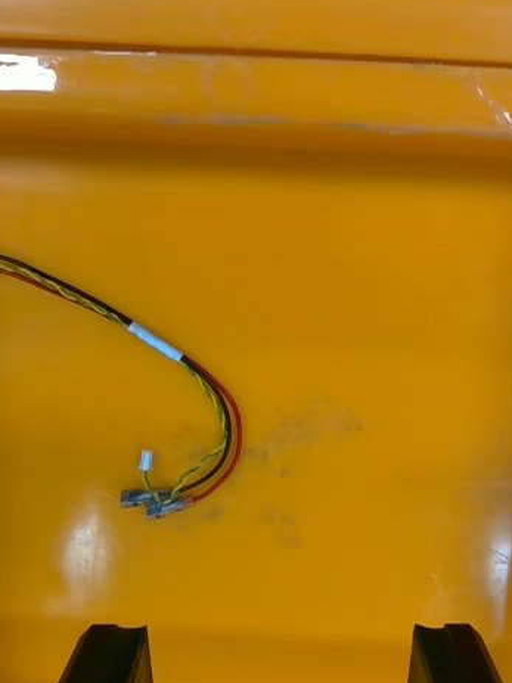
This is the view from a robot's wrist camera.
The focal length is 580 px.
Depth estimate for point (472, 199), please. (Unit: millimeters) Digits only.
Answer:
215
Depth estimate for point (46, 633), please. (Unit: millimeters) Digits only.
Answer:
289
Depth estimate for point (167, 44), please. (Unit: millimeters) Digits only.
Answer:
148
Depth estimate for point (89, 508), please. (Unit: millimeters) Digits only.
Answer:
266
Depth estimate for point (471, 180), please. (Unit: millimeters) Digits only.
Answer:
213
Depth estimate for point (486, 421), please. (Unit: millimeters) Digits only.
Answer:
240
